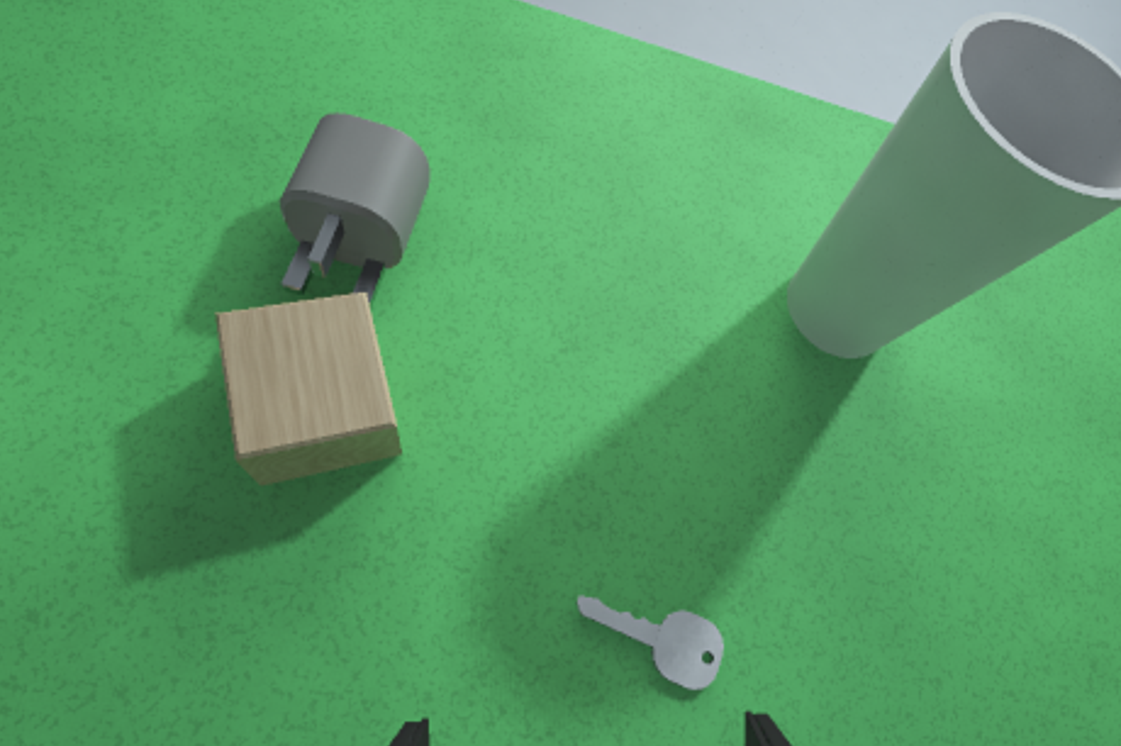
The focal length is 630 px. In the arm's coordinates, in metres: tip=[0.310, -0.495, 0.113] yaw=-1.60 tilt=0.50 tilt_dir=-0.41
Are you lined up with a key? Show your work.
Key: at (666, 642)
Spot straight below the gripper: (552, 727)
Offset right in the image: about 0.034 m
Offset up in the image: about 0.023 m
Image right, in the arm's axes = (cos(yaw), sin(yaw)) = (cos(-1.60), sin(-1.60)) = (-0.029, -1.000)
Image up, in the arm's axes = (-sin(yaw), cos(yaw)) = (1.000, -0.029)
Move = offset right * image right + offset up * image up = 0.034 * (-0.029, -1.000) + 0.023 * (1.000, -0.029) = (0.022, -0.035) m
Goal = tip + move = (0.310, -0.495) + (0.022, -0.035) = (0.332, -0.530) m
Length of the move = sqrt(0.022^2 + (-0.035)^2) = 0.041 m
Lined up (within 0.02 m)? 0.041 >= 0.02, so no
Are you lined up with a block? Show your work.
Block: at (305, 388)
Spot straight below the gripper: (552, 727)
Offset right in the image: about -0.076 m
Offset up in the image: about 0.090 m
Image right, in the arm's axes = (cos(yaw), sin(yaw)) = (cos(-1.60), sin(-1.60)) = (-0.029, -1.000)
Image up, in the arm's axes = (-sin(yaw), cos(yaw)) = (1.000, -0.029)
Move = offset right * image right + offset up * image up = -0.076 * (-0.029, -1.000) + 0.090 * (1.000, -0.029) = (0.092, 0.073) m
Goal = tip + move = (0.310, -0.495) + (0.092, 0.073) = (0.402, -0.422) m
Length of the move = sqrt(0.092^2 + 0.073^2) = 0.117 m
Lined up (within 0.02 m)? 0.117 >= 0.02, so no
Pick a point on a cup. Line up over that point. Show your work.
Cup: at (973, 186)
Spot straight below the gripper: (552, 727)
Offset right in the image: about 0.097 m
Offset up in the image: about 0.132 m
Image right, in the arm's axes = (cos(yaw), sin(yaw)) = (cos(-1.60), sin(-1.60)) = (-0.029, -1.000)
Image up, in the arm's axes = (-sin(yaw), cos(yaw)) = (1.000, -0.029)
Move = offset right * image right + offset up * image up = 0.097 * (-0.029, -1.000) + 0.132 * (1.000, -0.029) = (0.129, -0.101) m
Goal = tip + move = (0.310, -0.495) + (0.129, -0.101) = (0.439, -0.596) m
Length of the move = sqrt(0.129^2 + (-0.101)^2) = 0.164 m
Already lined up (within 0.02 m)? 0.164 >= 0.02, so no
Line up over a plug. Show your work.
Plug: at (354, 201)
Spot straight below the gripper: (552, 727)
Offset right in the image: about -0.068 m
Offset up in the image: about 0.151 m
Image right, in the arm's axes = (cos(yaw), sin(yaw)) = (cos(-1.60), sin(-1.60)) = (-0.029, -1.000)
Image up, in the arm's axes = (-sin(yaw), cos(yaw)) = (1.000, -0.029)
Move = offset right * image right + offset up * image up = -0.068 * (-0.029, -1.000) + 0.151 * (1.000, -0.029) = (0.153, 0.064) m
Goal = tip + move = (0.310, -0.495) + (0.153, 0.064) = (0.463, -0.431) m
Length of the move = sqrt(0.153^2 + 0.064^2) = 0.166 m
Already lined up (within 0.02 m)? 0.166 >= 0.02, so no
